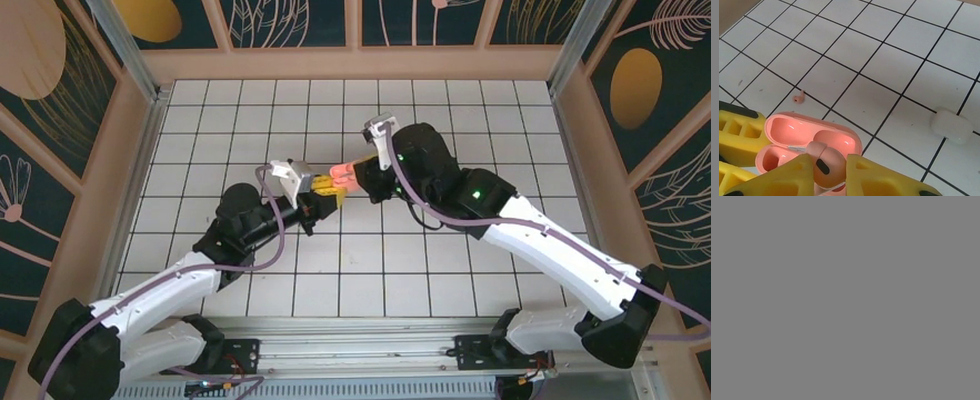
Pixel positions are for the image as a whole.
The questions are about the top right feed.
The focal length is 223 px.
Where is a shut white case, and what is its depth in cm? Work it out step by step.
Pixel: (952, 126)
Endpoints: (945, 137), (956, 115)
Span in the image = sqrt((956 - 945)^2 + (137 - 115)^2) = 25 px
Actual span ≈ 4.3 cm
Distance = focal length * actual span / span in the image = 223 * 4.3 / 25 = 38.4 cm
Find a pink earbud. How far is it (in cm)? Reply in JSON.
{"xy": [828, 163], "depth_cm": 8.6}
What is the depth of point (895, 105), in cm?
42.3
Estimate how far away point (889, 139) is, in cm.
39.2
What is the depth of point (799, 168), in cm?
8.0
